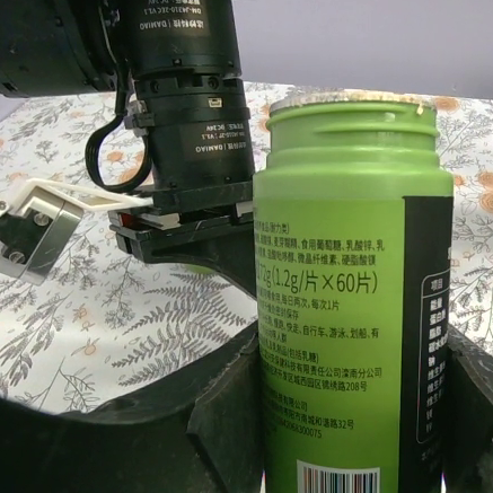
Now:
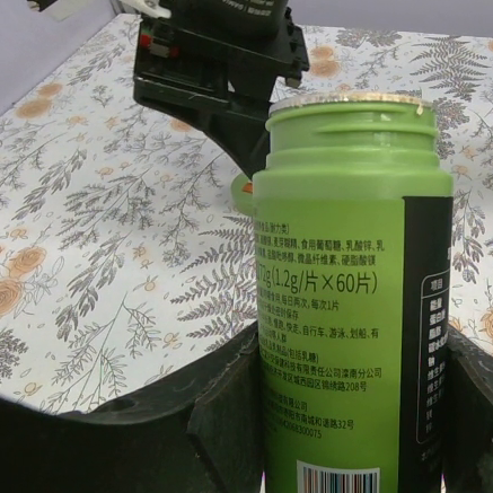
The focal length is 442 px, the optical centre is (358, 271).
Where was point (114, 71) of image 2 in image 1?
[60, 127]
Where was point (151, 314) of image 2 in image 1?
[90, 380]
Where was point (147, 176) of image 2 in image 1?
[91, 234]
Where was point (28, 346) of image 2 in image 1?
out of view
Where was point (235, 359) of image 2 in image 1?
on the gripper
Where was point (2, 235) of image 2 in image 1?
out of view
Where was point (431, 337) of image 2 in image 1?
on the gripper
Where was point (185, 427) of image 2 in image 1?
on the gripper
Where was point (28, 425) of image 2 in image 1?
on the gripper
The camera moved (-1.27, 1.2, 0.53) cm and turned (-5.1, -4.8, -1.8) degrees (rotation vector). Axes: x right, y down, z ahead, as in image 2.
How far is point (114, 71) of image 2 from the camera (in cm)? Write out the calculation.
Same point in image 1: (60, 127)
Lens distortion: small
With the camera's turn undone = (60, 127) rotated by (5.1, 4.8, 1.8) degrees = (107, 82)
Disparity in y = 82 - 71 = 11 px
Pixels from centre = 82 - 271 = -189 px
Depth = (focal length × move down - pixels from centre × move ahead) / disparity = (442 × 1.2 - (-189) × 0.53) / 11 = (530.4 - (-100.17)) / 11 = 630.57 / 11 = 57.3 cm
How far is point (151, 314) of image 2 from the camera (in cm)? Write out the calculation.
Same point in image 1: (90, 380)
Lens distortion: small
With the camera's turn undone = (90, 380) rotated by (5.1, 4.8, 1.8) degrees = (140, 328)
Disparity in y = 328 - 314 = 14 px
Pixels from centre = 328 - 271 = 57 px
Depth = (focal length × move down - pixels from centre × move ahead) / disparity = (442 × 1.2 - 57 × 0.53) / 14 = (530.4 - 30.21) / 14 = 500.19 / 14 = 35.7 cm
